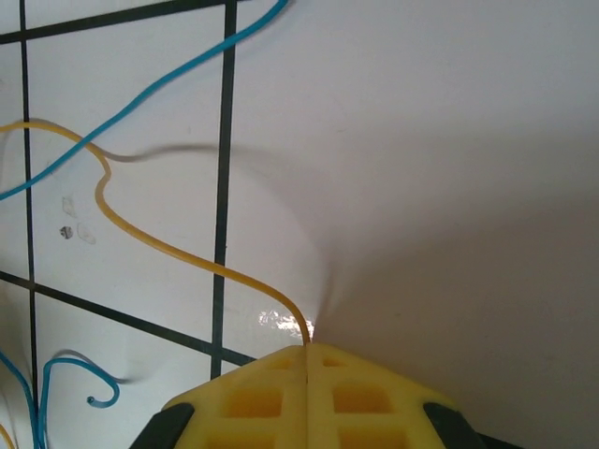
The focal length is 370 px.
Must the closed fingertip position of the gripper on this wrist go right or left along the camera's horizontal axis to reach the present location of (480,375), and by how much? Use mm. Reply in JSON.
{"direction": "right", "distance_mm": 36}

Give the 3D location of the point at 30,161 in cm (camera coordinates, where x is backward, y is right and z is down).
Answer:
(-14.7, -10.8, -2.7)

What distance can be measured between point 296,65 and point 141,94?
5.5cm

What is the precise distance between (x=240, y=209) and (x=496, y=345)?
0.069 meters

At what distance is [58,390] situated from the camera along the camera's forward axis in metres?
0.154

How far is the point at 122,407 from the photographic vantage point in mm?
135

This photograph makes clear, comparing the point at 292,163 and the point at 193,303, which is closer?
the point at 292,163

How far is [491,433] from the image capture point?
7.8 centimetres

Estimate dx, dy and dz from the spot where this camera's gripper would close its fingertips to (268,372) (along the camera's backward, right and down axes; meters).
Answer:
(0.018, -0.008, -0.005)

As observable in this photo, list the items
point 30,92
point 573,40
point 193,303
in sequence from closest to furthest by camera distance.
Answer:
point 573,40, point 193,303, point 30,92

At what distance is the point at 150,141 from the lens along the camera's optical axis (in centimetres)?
11.5

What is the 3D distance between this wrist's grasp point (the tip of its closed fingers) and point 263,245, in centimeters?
3.3

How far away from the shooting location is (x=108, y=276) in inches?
5.17

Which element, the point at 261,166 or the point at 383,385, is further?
the point at 261,166

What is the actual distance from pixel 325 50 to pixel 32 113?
125 millimetres

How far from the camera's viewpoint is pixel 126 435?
13.5 cm

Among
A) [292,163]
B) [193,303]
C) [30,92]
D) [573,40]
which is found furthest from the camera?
[30,92]

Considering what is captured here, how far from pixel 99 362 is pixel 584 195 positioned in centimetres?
15.7

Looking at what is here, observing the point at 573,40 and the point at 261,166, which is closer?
the point at 573,40

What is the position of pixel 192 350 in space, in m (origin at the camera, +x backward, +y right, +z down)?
(-0.115, -0.034, 0.038)

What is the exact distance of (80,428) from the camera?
149 millimetres

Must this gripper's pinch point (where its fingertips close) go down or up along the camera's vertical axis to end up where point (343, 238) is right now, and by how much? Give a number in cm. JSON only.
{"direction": "up", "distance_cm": 3.2}

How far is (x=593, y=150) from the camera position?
0.065m

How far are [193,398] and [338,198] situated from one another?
0.052m

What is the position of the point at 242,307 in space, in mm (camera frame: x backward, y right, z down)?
(-105, -16, 22)

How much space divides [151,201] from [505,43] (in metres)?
0.102

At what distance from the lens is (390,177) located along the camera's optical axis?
0.270 ft
